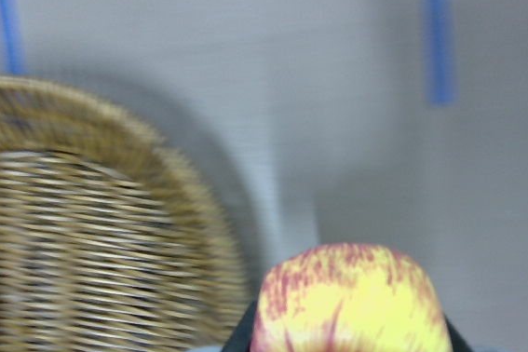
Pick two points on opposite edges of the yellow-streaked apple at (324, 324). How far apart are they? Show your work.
Physical size ~ 5.2 cm
Edge pixels: (254, 324), (445, 324)
Apparent size = 445 - 254 = 191 px
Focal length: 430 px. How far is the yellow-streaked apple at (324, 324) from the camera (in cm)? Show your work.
Depth = focal length * physical size / apparent size = 430 * 5.2 / 191 = 11.7 cm
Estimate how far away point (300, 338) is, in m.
0.109
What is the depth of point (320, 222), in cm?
24.2
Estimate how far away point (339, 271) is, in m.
0.123
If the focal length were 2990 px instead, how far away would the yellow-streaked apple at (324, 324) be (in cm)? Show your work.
Depth = focal length * physical size / apparent size = 2990 * 5.2 / 191 = 81.4 cm
